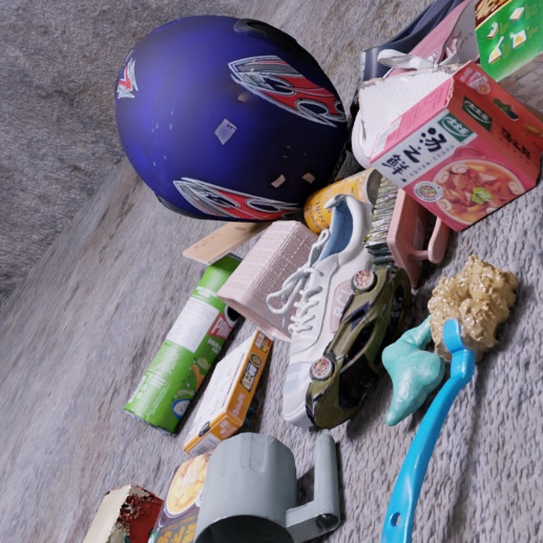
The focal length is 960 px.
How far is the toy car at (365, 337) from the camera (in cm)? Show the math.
Edge pixels: (394, 266), (318, 429)
Physical size across the view ≈ 15.7 cm
Size in pixels = √((394 - 318)² + (429 - 266)²) = 180 px
Depth = focal length · physical size / size in pixels = 960 · 15.7 / 180 = 83.7 cm
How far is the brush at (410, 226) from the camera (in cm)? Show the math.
Edge pixels: (373, 210), (443, 260)
Physical size across the view ≈ 8.4 cm
Size in pixels = √((443 - 373)² + (260 - 210)²) = 86 px
Depth = focal length · physical size / size in pixels = 960 · 8.4 / 86 = 93.8 cm
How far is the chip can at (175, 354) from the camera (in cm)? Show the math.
Edge pixels: (239, 258), (144, 421)
Physical size across the view ≈ 24.0 cm
Size in pixels = √((239 - 144)² + (421 - 258)²) = 189 px
Depth = focal length · physical size / size in pixels = 960 · 24.0 / 189 = 121.9 cm
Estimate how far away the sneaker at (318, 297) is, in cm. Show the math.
Edge pixels: (361, 201), (284, 419)
Physical size across the view ≈ 22.4 cm
Size in pixels = √((361 - 284)² + (419 - 201)²) = 231 px
Depth = focal length · physical size / size in pixels = 960 · 22.4 / 231 = 93.1 cm
